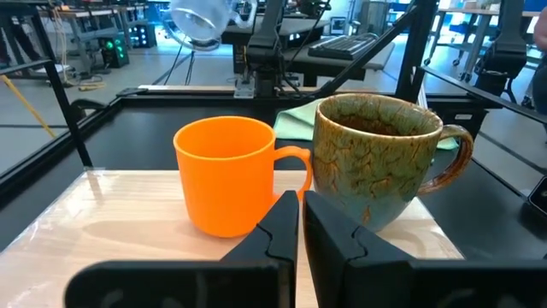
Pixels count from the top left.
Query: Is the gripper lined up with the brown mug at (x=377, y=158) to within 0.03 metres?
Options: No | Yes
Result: No
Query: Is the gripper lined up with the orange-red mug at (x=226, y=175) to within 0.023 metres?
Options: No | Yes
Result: No
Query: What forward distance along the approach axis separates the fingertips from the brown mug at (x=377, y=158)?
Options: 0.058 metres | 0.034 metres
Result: 0.058 metres
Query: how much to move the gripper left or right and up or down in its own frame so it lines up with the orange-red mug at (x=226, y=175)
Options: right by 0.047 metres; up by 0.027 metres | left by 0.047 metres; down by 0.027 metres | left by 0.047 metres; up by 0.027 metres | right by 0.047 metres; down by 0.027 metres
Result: left by 0.047 metres; down by 0.027 metres
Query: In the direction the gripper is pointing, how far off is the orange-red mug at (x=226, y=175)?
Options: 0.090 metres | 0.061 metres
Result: 0.090 metres
